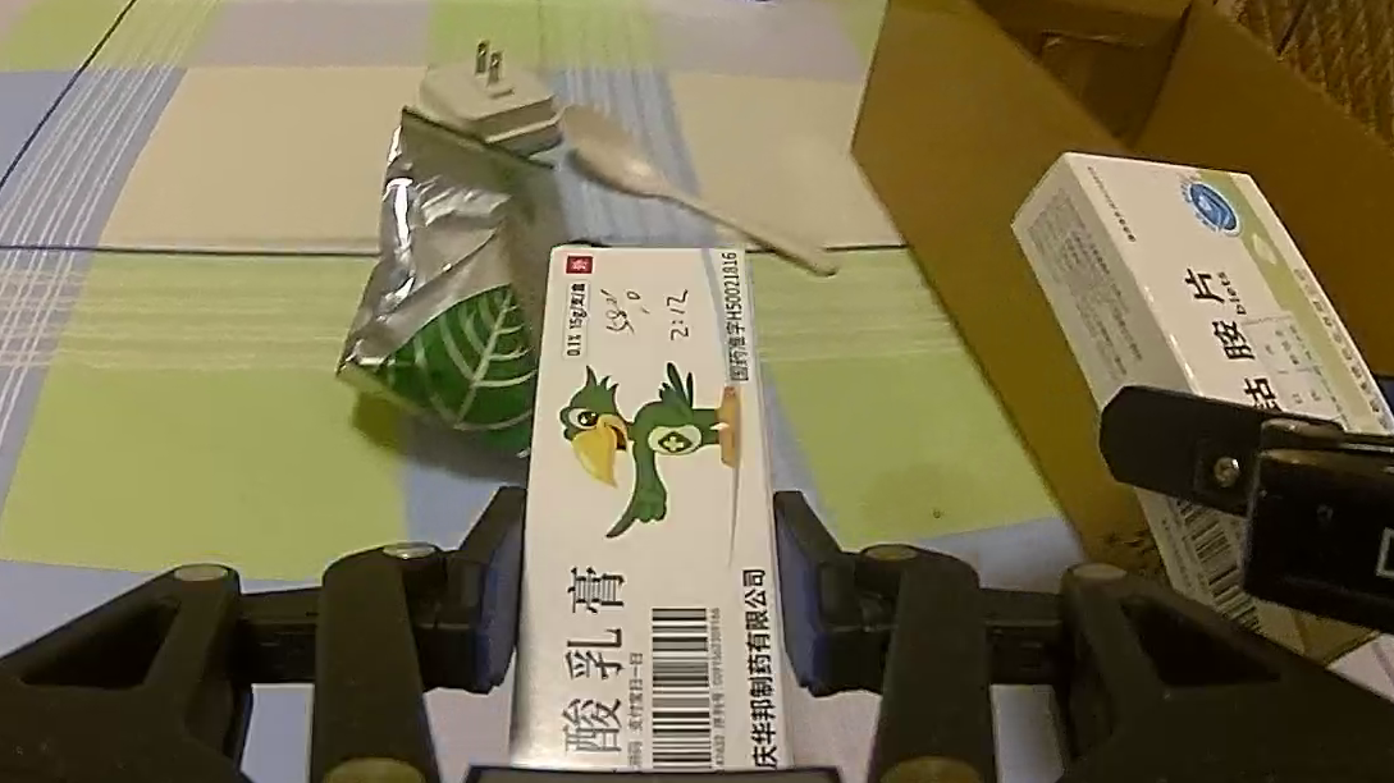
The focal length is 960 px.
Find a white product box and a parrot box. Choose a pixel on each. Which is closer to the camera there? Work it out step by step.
White product box: at (1174, 276), depth ≈ 17.9 cm
Parrot box: at (648, 612), depth ≈ 13.1 cm
Comparison: 13.1 < 17.9
Answer: parrot box
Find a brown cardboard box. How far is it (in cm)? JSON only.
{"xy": [1004, 68], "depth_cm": 37.4}
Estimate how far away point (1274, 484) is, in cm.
11.1
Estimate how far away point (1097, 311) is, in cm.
18.9
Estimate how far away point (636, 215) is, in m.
0.464
